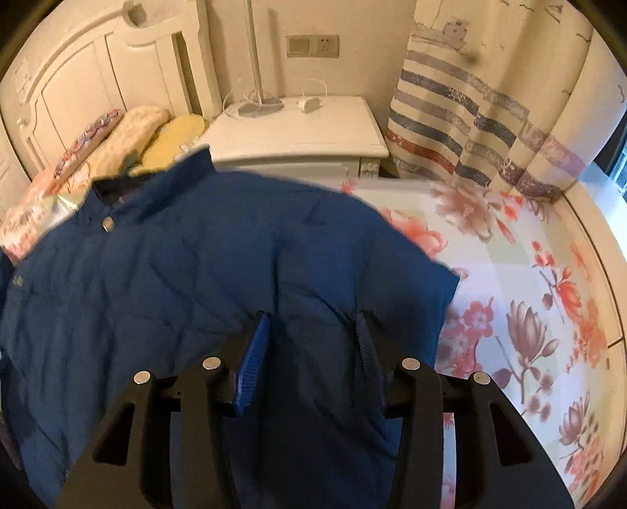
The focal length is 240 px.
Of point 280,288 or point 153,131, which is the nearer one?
point 280,288

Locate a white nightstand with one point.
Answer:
(297, 132)

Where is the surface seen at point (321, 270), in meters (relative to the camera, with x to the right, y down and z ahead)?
(0.003, 0.006, 0.131)

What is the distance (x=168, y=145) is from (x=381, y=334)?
2.666 ft

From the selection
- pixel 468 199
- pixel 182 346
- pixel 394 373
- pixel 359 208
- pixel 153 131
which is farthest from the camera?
pixel 153 131

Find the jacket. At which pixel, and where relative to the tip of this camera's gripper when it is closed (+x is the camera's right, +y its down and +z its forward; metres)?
(156, 274), offset (-0.099, -0.027, -0.004)

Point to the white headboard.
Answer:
(98, 78)

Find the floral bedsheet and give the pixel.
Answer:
[528,274]

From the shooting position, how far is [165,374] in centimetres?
9.7

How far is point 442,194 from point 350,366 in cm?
19.6

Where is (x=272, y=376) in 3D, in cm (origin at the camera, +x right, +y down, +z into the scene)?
(-2.0, 5.5, 10.2)

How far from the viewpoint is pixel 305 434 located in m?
0.086

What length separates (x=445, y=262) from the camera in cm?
17.2

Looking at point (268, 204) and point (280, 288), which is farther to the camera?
point (268, 204)

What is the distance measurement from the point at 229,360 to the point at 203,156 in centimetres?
20.3

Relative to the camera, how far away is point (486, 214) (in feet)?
0.661

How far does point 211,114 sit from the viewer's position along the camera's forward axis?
2.389 ft

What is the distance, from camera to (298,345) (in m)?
0.109

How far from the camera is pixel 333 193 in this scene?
0.178 metres

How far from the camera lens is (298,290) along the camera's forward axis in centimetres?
12.5

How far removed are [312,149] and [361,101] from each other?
1.265 feet

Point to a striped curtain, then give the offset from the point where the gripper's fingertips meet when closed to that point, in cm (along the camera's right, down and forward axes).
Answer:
(470,117), offset (33.1, -34.2, 24.6)
